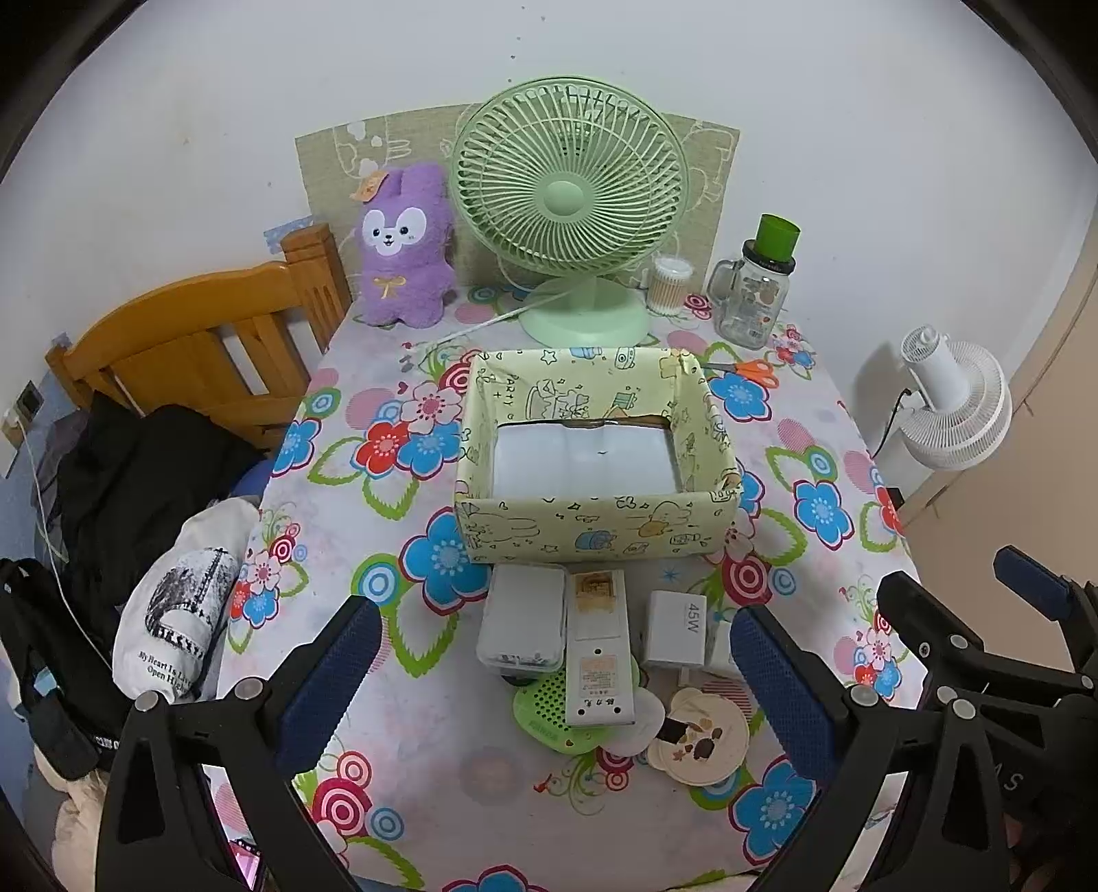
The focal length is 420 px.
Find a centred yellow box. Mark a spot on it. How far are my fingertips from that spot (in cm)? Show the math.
Where the fingertips would meet: pixel (552, 588), depth: about 13.1 cm
Centred yellow box: pixel (631, 385), depth: about 37.4 cm
Forward = object depth - fingertip depth = 37.4 - 13.1 = 24.3 cm
Right of the fingertips: about 7.1 cm
Down from the fingertips: about -12.0 cm
Total distance = sqrt(forward^2 + right^2 + down^2) = sqrt(24.3^2 + 7.1^2 + (-12.0)^2) = 28.0 cm
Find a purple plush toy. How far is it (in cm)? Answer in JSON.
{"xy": [405, 224], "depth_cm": 43.0}
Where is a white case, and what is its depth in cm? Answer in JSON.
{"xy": [600, 664], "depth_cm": 25.9}
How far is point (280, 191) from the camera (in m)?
0.407
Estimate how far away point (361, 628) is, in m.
0.097
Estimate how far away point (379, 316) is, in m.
0.509
